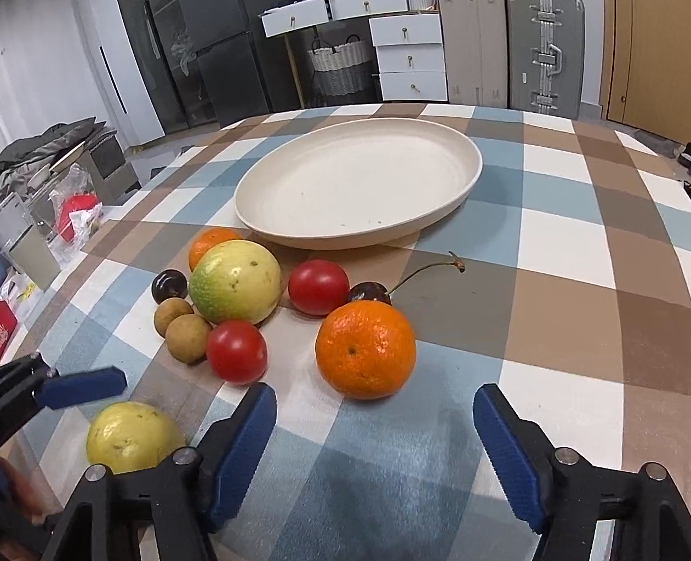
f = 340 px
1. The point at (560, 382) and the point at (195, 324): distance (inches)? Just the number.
8.3
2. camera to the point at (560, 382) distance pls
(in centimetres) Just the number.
14.1
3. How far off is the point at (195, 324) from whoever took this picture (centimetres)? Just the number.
19.1
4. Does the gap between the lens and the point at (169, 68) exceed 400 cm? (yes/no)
No
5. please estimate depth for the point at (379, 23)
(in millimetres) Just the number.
1462
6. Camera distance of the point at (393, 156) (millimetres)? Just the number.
329
